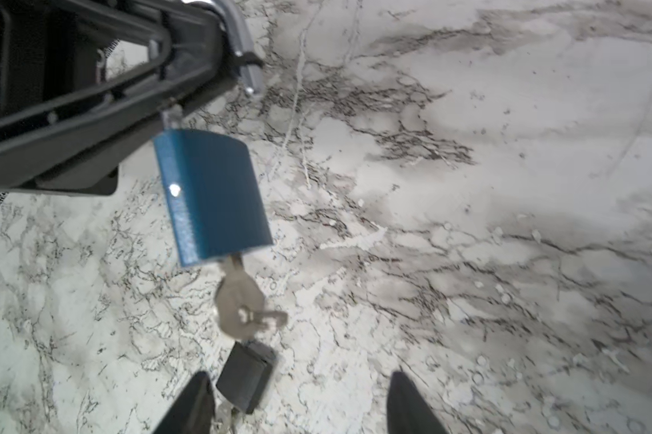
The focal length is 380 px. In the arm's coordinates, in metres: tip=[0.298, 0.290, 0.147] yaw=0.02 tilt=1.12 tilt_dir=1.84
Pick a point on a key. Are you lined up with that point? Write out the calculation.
Key: at (239, 297)
Where the gripper would land if lowered vertically: (421, 421)
Gap right in the picture: about -0.014 m
Gap up in the picture: about 0.022 m
Picture right, in the arm's axes = (cos(yaw), sin(yaw)) = (cos(0.02), sin(0.02)) = (1.000, 0.020)
Picture up, in the arm's axes = (-sin(yaw), cos(yaw)) = (-0.020, 1.000)
Move = gap right * picture right + gap up * picture up = -0.014 * (1.000, 0.020) + 0.022 * (-0.020, 1.000) = (-0.014, 0.022) m
New position = tip + move = (0.298, 0.290) + (-0.014, 0.022) = (0.284, 0.312) m
Distance to move = sqrt((-0.014)^2 + 0.022^2) = 0.026 m
Lined up (within 0.02 m)? 0.026 >= 0.02, so no
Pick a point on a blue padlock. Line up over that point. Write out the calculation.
Blue padlock: at (209, 178)
Where the gripper would land if lowered vertically: (421, 421)
Gap right in the picture: about -0.012 m
Gap up in the picture: about 0.047 m
Picture right, in the arm's axes = (cos(yaw), sin(yaw)) = (cos(0.02), sin(0.02)) = (1.000, 0.020)
Picture up, in the arm's axes = (-sin(yaw), cos(yaw)) = (-0.020, 1.000)
Move = gap right * picture right + gap up * picture up = -0.012 * (1.000, 0.020) + 0.047 * (-0.020, 1.000) = (-0.013, 0.047) m
New position = tip + move = (0.298, 0.290) + (-0.013, 0.047) = (0.285, 0.337) m
Distance to move = sqrt((-0.013)^2 + 0.047^2) = 0.049 m
Already lined up (within 0.02 m)? 0.049 >= 0.02, so no
